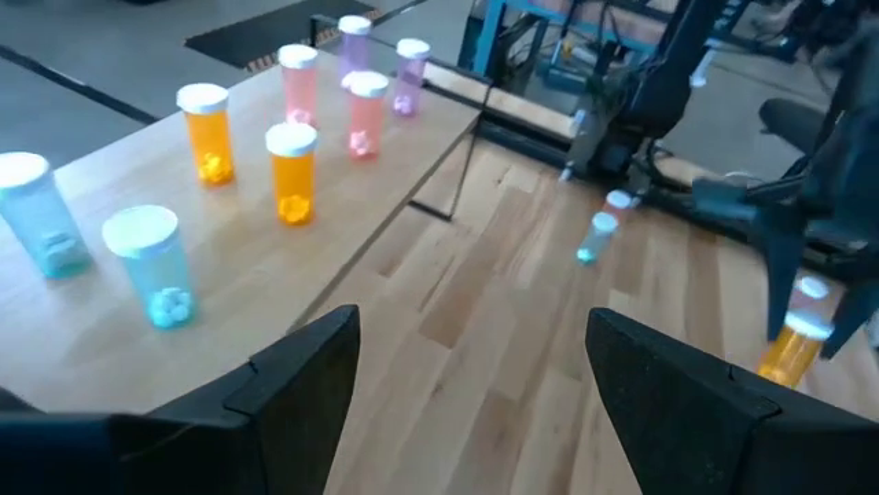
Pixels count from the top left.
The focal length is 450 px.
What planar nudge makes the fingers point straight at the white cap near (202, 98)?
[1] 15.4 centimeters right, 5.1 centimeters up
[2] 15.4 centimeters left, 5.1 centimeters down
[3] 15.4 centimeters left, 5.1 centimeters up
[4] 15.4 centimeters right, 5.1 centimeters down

3

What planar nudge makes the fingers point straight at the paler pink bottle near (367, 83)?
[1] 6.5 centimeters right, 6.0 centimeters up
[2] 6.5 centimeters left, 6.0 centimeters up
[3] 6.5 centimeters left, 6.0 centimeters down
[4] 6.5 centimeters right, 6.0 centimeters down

2

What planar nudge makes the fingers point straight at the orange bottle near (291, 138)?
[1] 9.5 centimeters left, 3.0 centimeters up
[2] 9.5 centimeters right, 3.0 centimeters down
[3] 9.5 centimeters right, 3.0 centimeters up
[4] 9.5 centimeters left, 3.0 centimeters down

1

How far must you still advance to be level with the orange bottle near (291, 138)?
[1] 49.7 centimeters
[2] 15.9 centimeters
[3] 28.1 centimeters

2

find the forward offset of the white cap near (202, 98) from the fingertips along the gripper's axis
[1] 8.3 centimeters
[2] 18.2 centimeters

2

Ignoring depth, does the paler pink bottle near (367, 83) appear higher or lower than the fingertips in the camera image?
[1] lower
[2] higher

2

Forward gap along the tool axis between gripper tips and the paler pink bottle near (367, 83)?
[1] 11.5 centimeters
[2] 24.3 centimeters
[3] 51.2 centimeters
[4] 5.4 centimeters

2

